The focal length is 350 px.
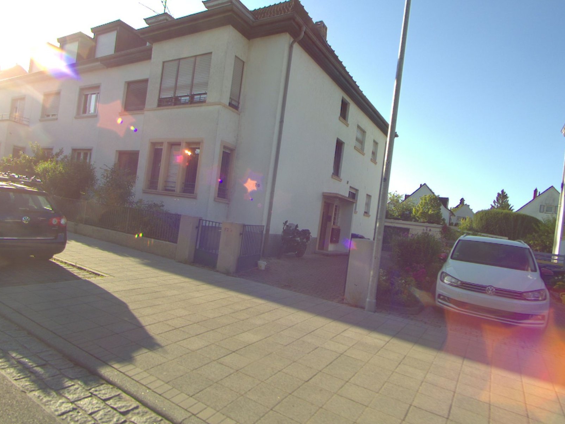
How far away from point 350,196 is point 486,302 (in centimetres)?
1275

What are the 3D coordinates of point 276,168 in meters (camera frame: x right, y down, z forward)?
(-0.20, -1.39, 11.57)

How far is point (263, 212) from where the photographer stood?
11434 millimetres

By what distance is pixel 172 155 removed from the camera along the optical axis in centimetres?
1264

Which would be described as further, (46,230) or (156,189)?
(156,189)

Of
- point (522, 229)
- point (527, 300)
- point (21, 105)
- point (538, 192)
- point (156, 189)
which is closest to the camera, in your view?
point (527, 300)

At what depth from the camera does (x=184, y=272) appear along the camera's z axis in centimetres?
782

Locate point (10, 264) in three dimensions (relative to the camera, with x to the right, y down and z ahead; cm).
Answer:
(-523, 96, 669)

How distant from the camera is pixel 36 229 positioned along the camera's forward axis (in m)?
6.16

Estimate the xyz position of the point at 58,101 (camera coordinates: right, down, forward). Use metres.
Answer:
(-12.46, -5.89, 19.54)

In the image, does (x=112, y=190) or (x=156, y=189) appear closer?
(x=112, y=190)

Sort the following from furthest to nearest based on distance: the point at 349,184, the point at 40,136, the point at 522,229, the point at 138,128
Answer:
the point at 522,229 > the point at 40,136 > the point at 349,184 > the point at 138,128

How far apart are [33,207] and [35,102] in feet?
60.7

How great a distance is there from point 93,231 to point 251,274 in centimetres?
594

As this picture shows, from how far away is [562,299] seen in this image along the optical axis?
34.7 feet

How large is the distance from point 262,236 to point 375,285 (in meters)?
3.93

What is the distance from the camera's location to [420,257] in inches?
320

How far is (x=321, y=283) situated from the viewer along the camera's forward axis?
8.38m

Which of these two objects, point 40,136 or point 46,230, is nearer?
point 46,230

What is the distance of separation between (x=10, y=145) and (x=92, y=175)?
9.83 metres

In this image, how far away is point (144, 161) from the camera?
13.2 meters

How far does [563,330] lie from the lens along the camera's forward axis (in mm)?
6908

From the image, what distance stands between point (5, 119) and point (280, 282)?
24.2 m
